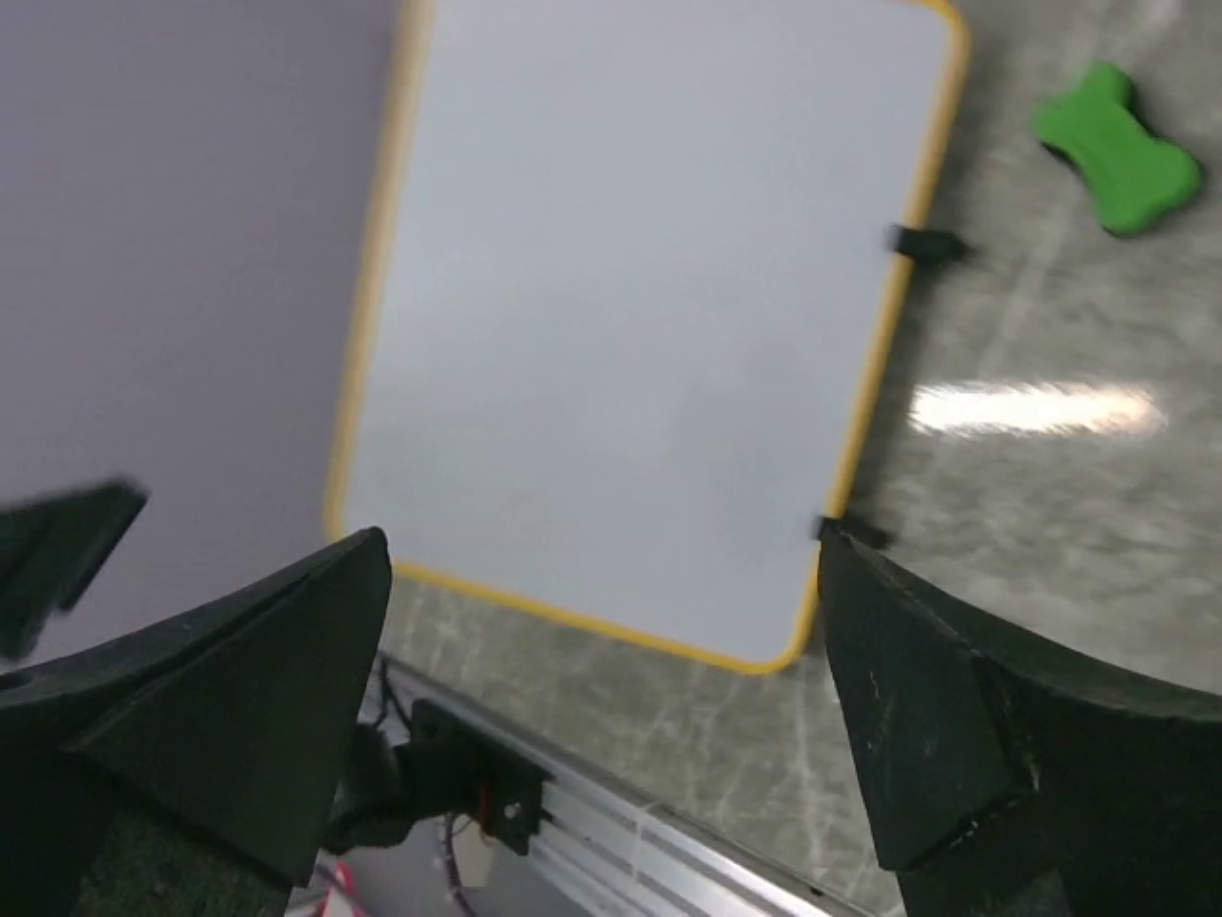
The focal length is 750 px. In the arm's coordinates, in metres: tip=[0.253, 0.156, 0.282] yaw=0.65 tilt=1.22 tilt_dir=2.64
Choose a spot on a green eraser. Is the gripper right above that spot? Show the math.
Green eraser: pixel (1138, 176)
Spot straight below the gripper: (1075, 559)
Gap right in the picture ≈ 0.043 m
Gap up in the picture ≈ 0.153 m
Picture right, in the arm's axes = (cos(yaw), sin(yaw)) = (cos(0.65), sin(0.65)) = (0.796, 0.605)
Picture up, in the arm's axes = (-sin(yaw), cos(yaw)) = (-0.605, 0.796)
Move = gap right × picture right + gap up × picture up = 0.043 × (0.796, 0.605) + 0.153 × (-0.605, 0.796) = (-0.058, 0.148) m
Goal = tip + move = (0.253, 0.156) + (-0.058, 0.148) = (0.195, 0.304) m
Distance to move = √((-0.058)² + 0.148²) = 0.159 m
Lined up (within 0.02 m)? 0.159 ≥ 0.02, so no
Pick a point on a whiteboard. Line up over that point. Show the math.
Whiteboard: pixel (634, 285)
Spot straight below the gripper: (1075, 559)
Gap right in the picture ≈ -0.174 m
Gap up in the picture ≈ 0.148 m
Picture right, in the arm's axes = (cos(yaw), sin(yaw)) = (cos(0.65), sin(0.65)) = (0.796, 0.605)
Picture up, in the arm's axes = (-sin(yaw), cos(yaw)) = (-0.605, 0.796)
Move = gap right × picture right + gap up × picture up = -0.174 × (0.796, 0.605) + 0.148 × (-0.605, 0.796) = (-0.228, 0.013) m
Goal = tip + move = (0.253, 0.156) + (-0.228, 0.013) = (0.025, 0.169) m
Distance to move = √((-0.228)² + 0.013²) = 0.228 m
Lined up before the move (within 0.02 m)? 0.228 ≥ 0.02, so no
